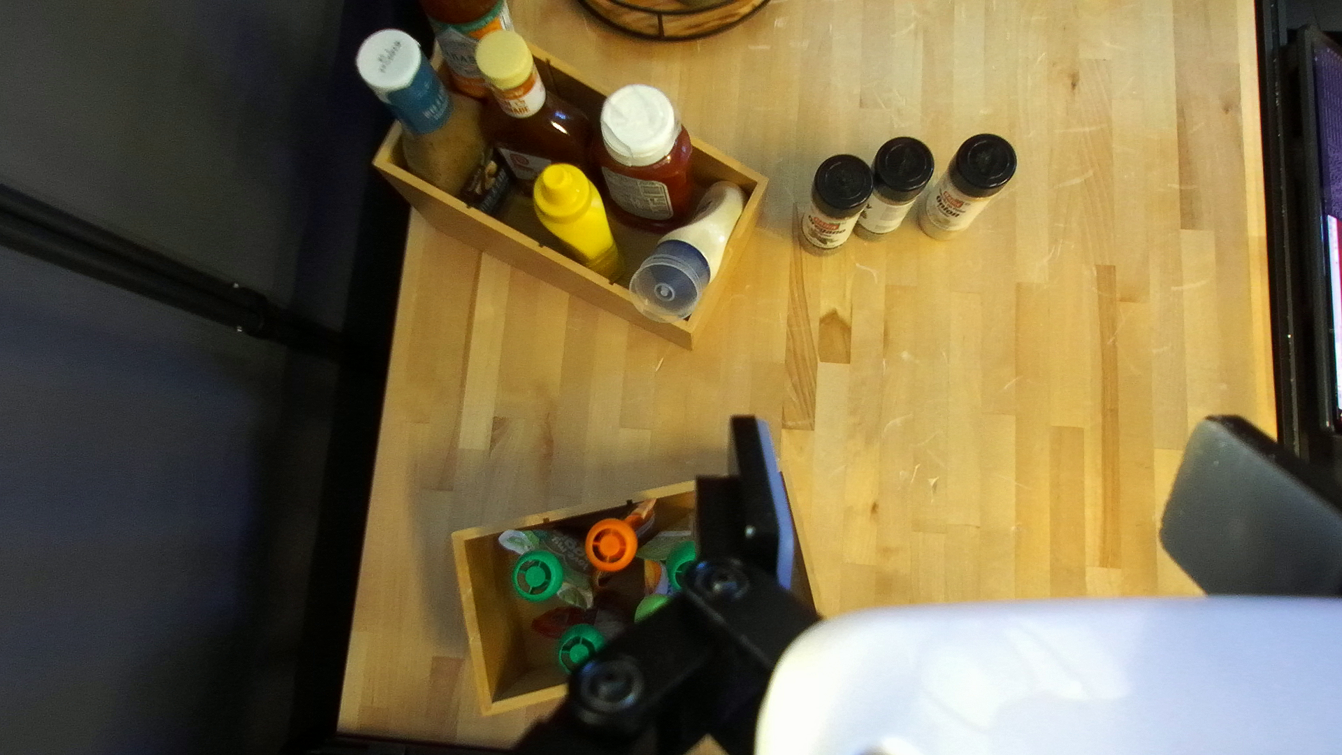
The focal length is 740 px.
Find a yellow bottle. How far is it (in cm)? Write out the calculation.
Pixel: (570, 210)
Edge pixels: (560, 239), (602, 205)
Apparent size = sqrt((602 - 560)**2 + (239 - 205)**2) = 54 px
True size ~ 3.9 cm
Depth = focal length * true size / apparent size = 740 * 3.9 / 54 = 53.4 cm
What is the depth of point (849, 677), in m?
0.074
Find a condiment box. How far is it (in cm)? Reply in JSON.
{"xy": [510, 237], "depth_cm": 57.2}
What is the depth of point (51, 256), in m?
0.510
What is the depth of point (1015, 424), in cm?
62.4
